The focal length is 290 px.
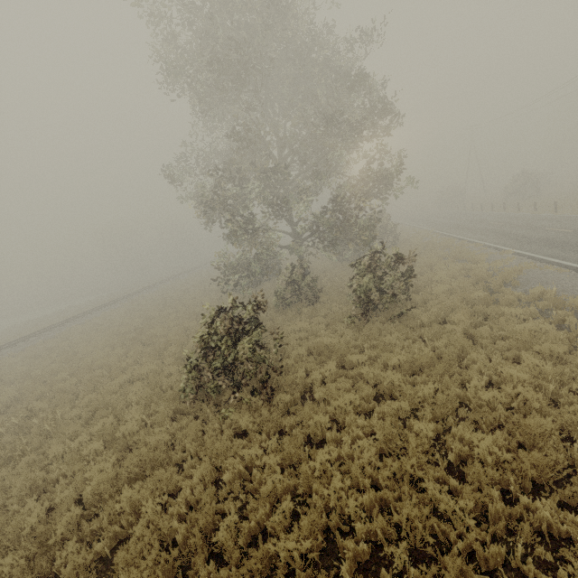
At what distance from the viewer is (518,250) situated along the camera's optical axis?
53.2 ft

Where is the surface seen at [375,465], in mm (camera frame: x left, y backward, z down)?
(-1720, -5762, 3520)

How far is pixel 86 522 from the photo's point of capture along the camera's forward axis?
5.80 meters

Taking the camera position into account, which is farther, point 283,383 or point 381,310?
point 381,310

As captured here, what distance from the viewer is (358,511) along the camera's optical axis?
15.9 feet

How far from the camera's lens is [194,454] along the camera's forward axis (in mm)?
7293

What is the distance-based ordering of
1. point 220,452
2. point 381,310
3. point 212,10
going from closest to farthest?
point 220,452, point 381,310, point 212,10

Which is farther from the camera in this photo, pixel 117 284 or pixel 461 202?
pixel 117 284

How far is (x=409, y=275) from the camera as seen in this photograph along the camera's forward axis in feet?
38.1

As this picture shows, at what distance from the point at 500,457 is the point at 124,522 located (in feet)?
23.5

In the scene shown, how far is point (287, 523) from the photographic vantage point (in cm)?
512

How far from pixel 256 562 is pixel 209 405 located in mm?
4818

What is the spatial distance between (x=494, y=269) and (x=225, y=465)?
47.8 feet

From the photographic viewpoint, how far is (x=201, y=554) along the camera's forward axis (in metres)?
4.71

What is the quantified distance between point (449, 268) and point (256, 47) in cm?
1496

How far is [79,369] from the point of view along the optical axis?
46.8 ft

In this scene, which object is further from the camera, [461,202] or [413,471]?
[461,202]

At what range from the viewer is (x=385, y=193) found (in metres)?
21.4

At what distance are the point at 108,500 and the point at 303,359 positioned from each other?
639 centimetres

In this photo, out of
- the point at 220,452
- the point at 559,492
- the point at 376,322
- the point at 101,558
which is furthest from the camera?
the point at 376,322

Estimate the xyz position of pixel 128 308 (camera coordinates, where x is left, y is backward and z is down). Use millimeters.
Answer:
(16129, -29078, 1954)

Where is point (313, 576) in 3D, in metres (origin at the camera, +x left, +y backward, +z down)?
(-0.36, -4.17, 4.15)
